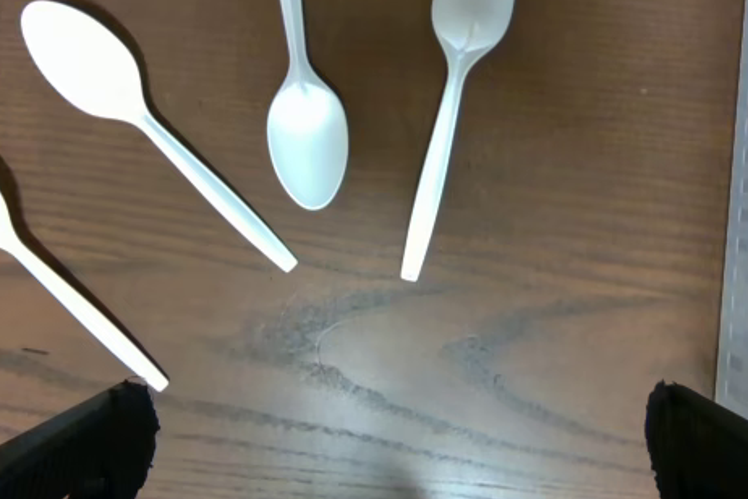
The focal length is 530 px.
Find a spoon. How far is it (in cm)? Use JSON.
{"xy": [83, 57], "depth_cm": 24.5}
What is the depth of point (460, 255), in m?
0.26
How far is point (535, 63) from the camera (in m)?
0.25
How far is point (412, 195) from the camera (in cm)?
25.3
